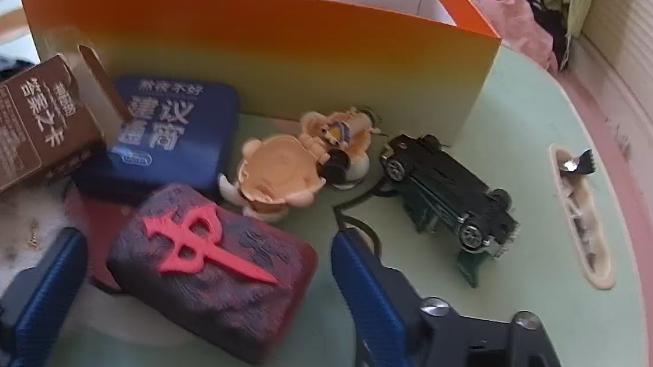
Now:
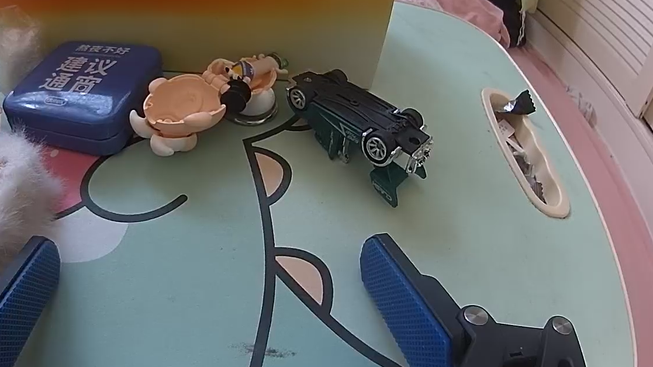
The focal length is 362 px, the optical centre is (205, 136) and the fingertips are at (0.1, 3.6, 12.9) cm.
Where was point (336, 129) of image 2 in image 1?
[431, 208]
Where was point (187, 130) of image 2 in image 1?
[285, 206]
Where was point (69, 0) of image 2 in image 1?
[128, 28]
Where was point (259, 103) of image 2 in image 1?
[356, 172]
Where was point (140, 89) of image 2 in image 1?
[228, 148]
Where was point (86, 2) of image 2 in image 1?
[150, 32]
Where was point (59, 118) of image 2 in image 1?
[141, 182]
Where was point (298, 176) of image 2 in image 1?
[387, 252]
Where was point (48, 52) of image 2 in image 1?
[110, 86]
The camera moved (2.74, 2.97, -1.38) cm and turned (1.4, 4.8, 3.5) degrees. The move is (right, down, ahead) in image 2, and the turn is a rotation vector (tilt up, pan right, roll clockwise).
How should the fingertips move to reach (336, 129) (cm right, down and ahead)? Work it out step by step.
Match in image 1: (431, 208)
Lens distortion: too large to triangulate
Depth by eye ≈ 14.7 cm
Right of the camera ≈ 5.6 cm
Down from the camera ≈ -0.3 cm
From the fingertips = (right, down, depth) - fingertips = (5.6, -0.3, 14.7) - (0.1, 3.6, 12.9) = (5.5, -3.9, 1.8) cm
Between the fingers? no
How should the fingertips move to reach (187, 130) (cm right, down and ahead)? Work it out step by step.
Match in image 1: (285, 206)
Lens distortion: small
With the camera's turn undone = (285, 206) rotated by (-1.4, -4.8, -3.5) degrees = (258, 210)
Parallax in y = 210 - 130 = 80 px
Pixels from centre = 210 - 136 = 74 px
Depth = (focal length · move down - pixels from centre · move ahead) / parallax = (362 · 2.97 - 74 · (-1.38)) / 80 = (1075.14 - (-102.12)) / 80 = 1177.26 / 80 = 14.7 cm
Right of the camera = (x - centre x) · depth / focal length = (187 - 205) · 14.7 / 362 = -0.7 cm
Down from the camera = (y - centre y) · depth / focal length = (130 - 136) · 14.7 / 362 = -0.2 cm
From the fingertips = (right, down, depth) - fingertips = (-0.7, -0.2, 14.7) - (0.1, 3.6, 12.9) = (-0.8, -3.8, 1.8) cm
Between the fingers? no
